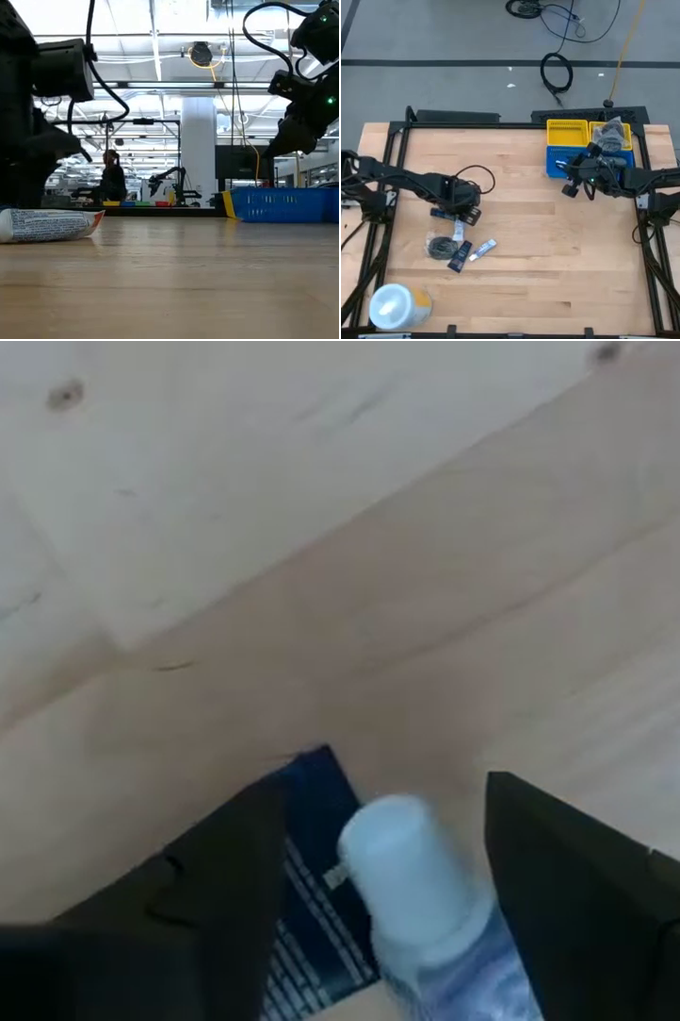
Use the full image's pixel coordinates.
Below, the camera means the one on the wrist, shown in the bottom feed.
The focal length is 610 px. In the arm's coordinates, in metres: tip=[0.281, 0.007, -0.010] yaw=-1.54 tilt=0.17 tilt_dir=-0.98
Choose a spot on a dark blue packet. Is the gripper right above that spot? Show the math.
Dark blue packet: at (308, 880)
Going straight down, the gripper lands at: (378, 793)
Offset right in the picture ≈ -0.013 m
Offset up in the picture ≈ -0.013 m
Picture right, in the arm's axes = (cos(yaw), sin(yaw)) = (cos(-1.54), sin(-1.54)) = (0.031, -1.000)
Picture up, in the arm's axes = (-sin(yaw), cos(yaw)) = (1.000, 0.031)
Move = offset right * picture right + offset up * picture up = -0.013 * (0.031, -1.000) + (-0.013) * (1.000, 0.031) = (-0.013, 0.013) m
Target = tip + move = (0.281, 0.007) + (-0.013, 0.013) = (0.268, 0.020) m
Distance to move = sqrt((-0.013)^2 + 0.013^2) = 0.018 m
Lined up (within 0.02 m)? 0.018 < 0.02, so yes
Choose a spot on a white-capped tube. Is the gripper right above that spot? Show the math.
White-capped tube: at (403, 889)
Going straight down, the gripper lands at: (378, 793)
Offset right in the picture ≈ 0.002 m
Offset up in the picture ≈ -0.011 m
Picture right, in the arm's axes = (cos(yaw), sin(yaw)) = (cos(-1.54), sin(-1.54)) = (0.031, -1.000)
Picture up, in the arm's axes = (-sin(yaw), cos(yaw)) = (1.000, 0.031)
Move = offset right * picture right + offset up * picture up = 0.002 * (0.031, -1.000) + (-0.011) * (1.000, 0.031) = (-0.011, -0.002) m
Target = tip + move = (0.281, 0.007) + (-0.011, -0.002) = (0.270, 0.005) m
Distance to move = sqrt((-0.011)^2 + (-0.002)^2) = 0.011 m
Lined up (within 0.02 m)? 0.011 < 0.02, so yes
